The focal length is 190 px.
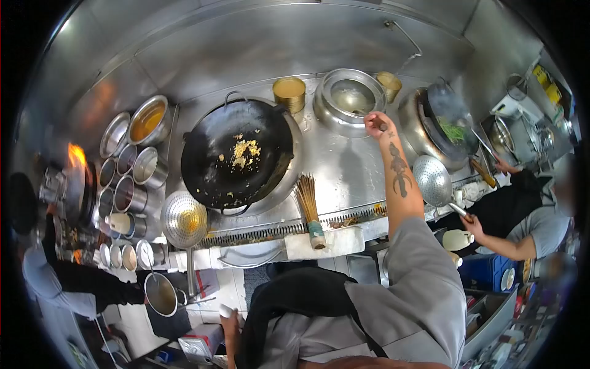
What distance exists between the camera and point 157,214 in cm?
70.7

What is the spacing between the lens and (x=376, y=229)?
684 mm

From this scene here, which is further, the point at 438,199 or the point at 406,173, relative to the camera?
the point at 438,199

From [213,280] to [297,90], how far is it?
4.711 feet

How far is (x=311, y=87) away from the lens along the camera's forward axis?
93.2cm

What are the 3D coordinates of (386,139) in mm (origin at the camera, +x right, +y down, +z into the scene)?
(251, -137, 477)

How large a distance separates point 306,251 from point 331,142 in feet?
1.670

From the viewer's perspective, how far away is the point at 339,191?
2.631 ft

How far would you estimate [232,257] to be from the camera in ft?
2.140

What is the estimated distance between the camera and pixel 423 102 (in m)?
0.789

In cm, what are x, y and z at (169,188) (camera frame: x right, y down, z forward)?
(-65.9, 0.0, 81.4)

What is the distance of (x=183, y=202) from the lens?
72.0cm

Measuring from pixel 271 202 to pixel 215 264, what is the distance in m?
0.339

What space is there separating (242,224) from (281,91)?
614 mm

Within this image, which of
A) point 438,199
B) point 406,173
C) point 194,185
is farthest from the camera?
point 438,199

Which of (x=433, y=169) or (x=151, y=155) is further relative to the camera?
(x=433, y=169)

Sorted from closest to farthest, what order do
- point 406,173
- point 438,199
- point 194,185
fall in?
point 406,173
point 194,185
point 438,199

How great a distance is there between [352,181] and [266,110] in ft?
1.579

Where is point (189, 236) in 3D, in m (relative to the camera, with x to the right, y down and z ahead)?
(-0.464, 0.208, 0.701)

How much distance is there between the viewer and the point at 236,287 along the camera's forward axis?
1.290m

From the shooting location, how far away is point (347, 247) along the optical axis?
0.663 m

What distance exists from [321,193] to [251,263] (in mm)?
403

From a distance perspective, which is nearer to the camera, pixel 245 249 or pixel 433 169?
pixel 245 249
